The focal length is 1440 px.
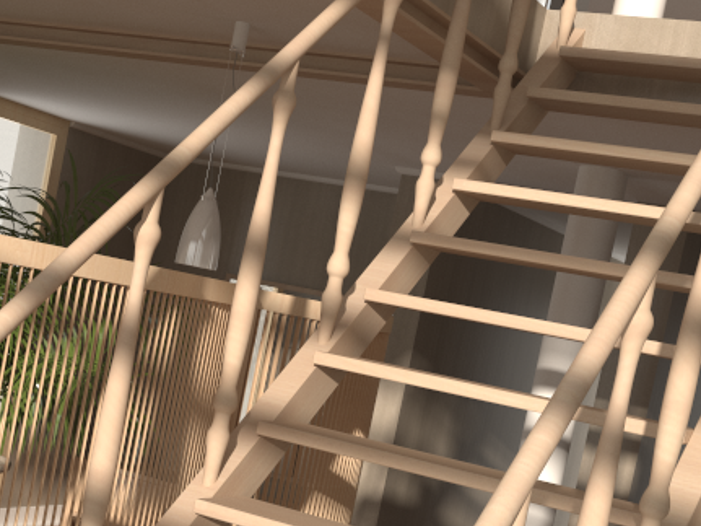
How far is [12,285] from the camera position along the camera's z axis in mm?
5731

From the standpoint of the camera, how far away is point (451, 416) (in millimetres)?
7933

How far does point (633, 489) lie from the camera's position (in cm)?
680

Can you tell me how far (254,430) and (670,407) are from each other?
0.96 metres

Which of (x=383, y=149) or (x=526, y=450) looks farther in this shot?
(x=383, y=149)

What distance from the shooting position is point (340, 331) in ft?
11.4

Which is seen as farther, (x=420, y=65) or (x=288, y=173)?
(x=288, y=173)

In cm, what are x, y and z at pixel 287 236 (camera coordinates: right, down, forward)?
(-39, -16, 884)

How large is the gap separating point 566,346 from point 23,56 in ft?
8.23

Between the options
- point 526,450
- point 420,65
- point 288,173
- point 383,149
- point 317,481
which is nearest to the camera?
point 526,450

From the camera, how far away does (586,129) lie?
200 inches

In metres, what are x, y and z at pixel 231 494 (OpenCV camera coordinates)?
(-0.26, 0.50, 3.10)

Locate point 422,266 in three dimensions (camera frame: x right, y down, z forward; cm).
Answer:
(19, 1, 385)

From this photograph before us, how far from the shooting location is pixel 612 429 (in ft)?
7.50

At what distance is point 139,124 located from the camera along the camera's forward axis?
7.74 meters

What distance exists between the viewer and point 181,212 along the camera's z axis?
9174 mm

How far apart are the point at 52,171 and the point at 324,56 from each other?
141 inches

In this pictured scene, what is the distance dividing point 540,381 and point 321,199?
122 inches

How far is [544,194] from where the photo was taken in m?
3.83

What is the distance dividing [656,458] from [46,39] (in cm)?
354

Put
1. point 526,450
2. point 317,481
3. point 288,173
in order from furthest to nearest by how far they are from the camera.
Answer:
point 288,173 > point 317,481 > point 526,450

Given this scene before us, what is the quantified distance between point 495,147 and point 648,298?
1924 mm
